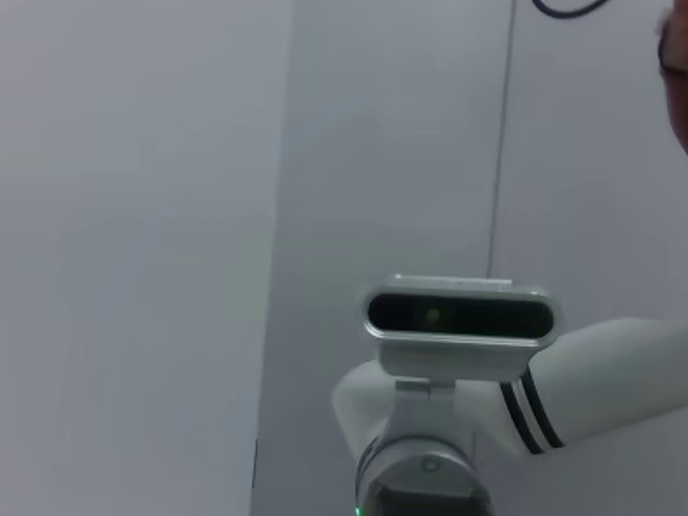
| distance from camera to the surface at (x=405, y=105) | 4.7 ft |
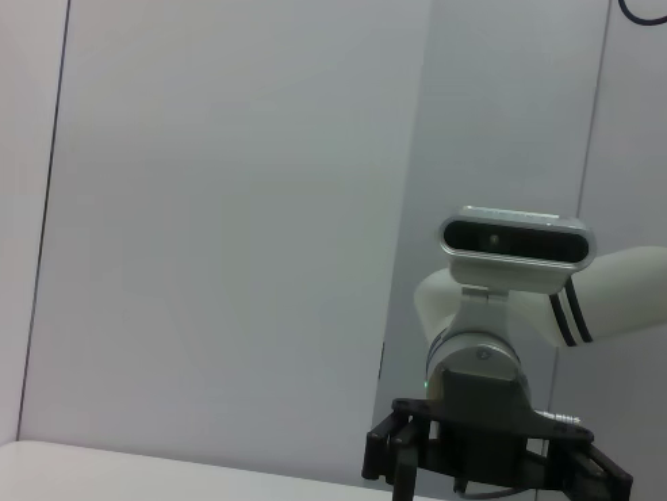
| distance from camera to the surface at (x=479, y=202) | 4.7 ft |
